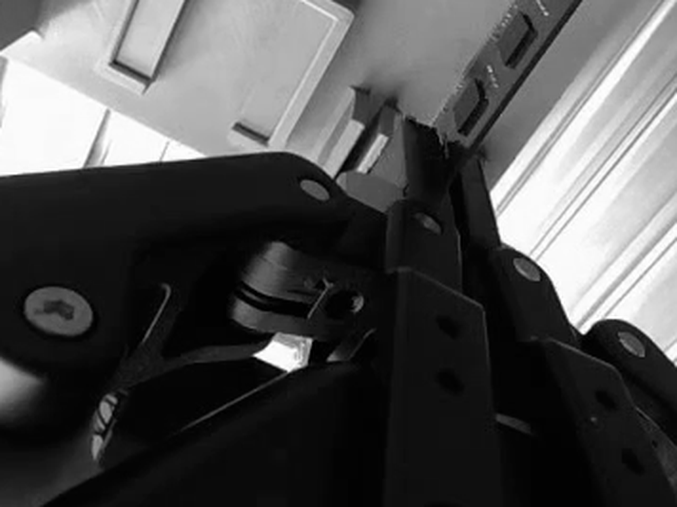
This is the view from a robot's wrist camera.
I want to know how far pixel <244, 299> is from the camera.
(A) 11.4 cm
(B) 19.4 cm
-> (A)
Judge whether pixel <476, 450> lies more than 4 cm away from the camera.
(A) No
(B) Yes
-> (B)
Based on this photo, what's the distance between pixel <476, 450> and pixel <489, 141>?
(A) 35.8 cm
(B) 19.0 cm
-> (B)
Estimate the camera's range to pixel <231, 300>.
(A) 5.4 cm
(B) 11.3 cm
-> (B)
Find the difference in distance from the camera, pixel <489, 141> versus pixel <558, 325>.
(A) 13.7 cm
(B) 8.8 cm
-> (A)
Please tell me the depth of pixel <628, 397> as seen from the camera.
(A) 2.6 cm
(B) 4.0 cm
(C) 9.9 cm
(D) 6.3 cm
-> (C)
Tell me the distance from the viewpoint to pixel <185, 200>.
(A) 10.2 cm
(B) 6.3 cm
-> (A)
